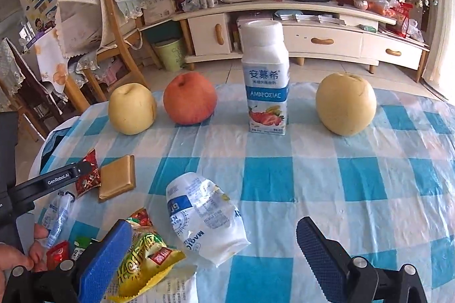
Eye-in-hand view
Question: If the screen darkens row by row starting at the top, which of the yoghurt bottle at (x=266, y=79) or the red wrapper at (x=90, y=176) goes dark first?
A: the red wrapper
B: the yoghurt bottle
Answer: B: the yoghurt bottle

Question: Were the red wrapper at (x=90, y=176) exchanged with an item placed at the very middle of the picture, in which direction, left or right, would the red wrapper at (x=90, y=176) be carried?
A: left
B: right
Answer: B: right

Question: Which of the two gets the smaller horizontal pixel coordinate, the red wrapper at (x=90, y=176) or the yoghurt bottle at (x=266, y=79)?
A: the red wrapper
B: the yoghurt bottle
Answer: A: the red wrapper

